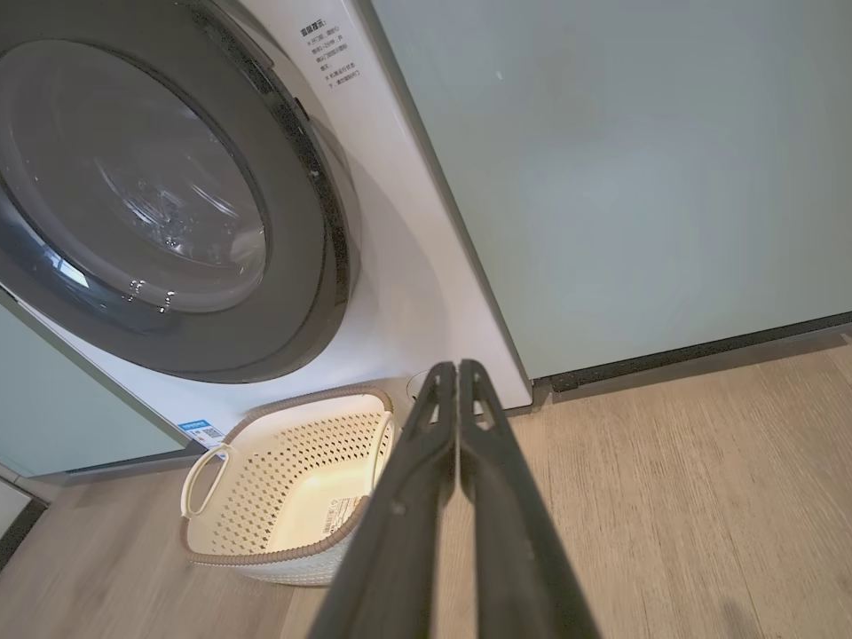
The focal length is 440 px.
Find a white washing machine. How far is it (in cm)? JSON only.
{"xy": [161, 156], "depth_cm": 42.4}
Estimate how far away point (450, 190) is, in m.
0.413
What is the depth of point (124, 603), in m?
0.692
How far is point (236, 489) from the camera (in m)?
0.622
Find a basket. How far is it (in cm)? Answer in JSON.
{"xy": [271, 524], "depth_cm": 65.0}
